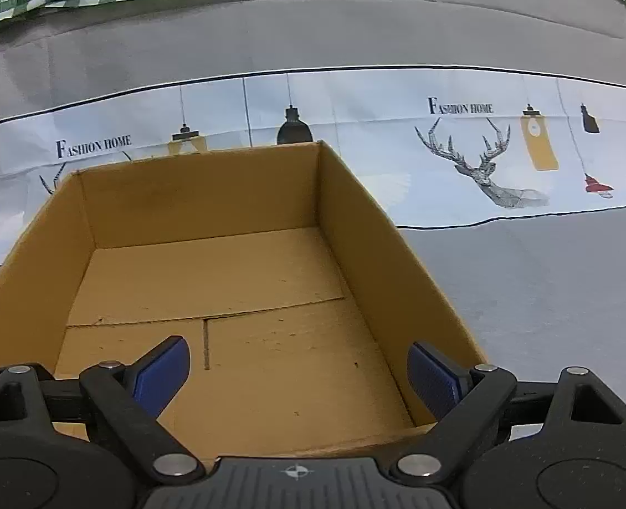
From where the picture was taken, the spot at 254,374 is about 29.5 centimeters away.
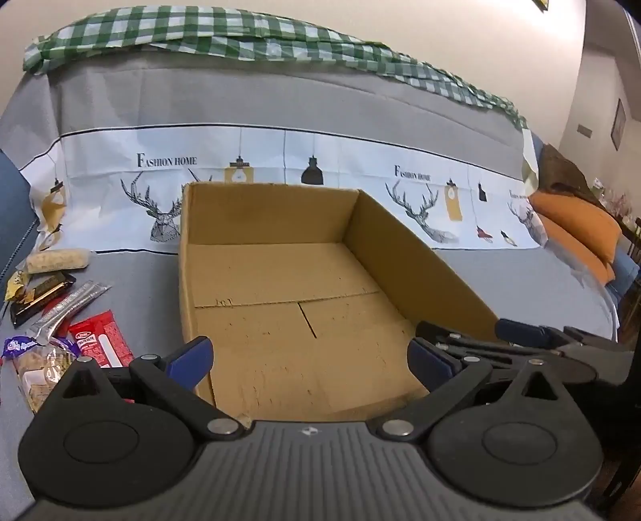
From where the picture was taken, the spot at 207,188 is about 29.8 centimeters away.
